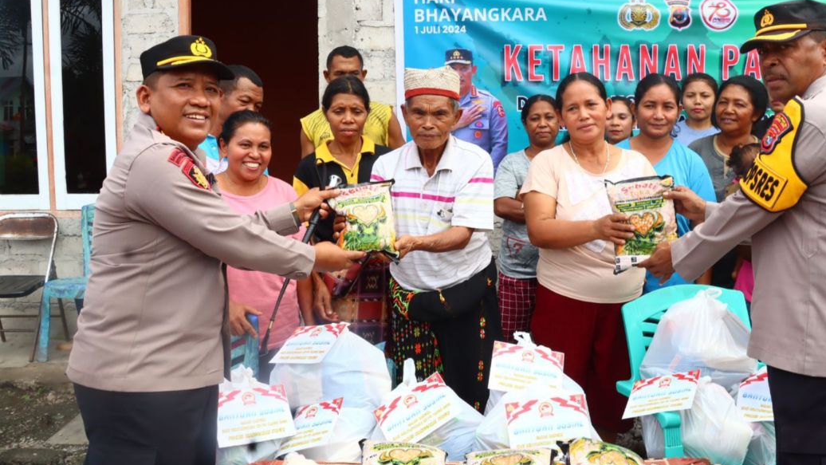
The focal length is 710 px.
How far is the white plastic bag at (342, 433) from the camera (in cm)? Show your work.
Endpoints: (370, 410), (319, 462)
True size: about 23.0 cm
Apparent size = sqrt((370 - 319)^2 + (462 - 410)^2) = 73 px
Distance from the camera = focal length * true size / apparent size = 710 * 23.0 / 73 = 223.7 cm
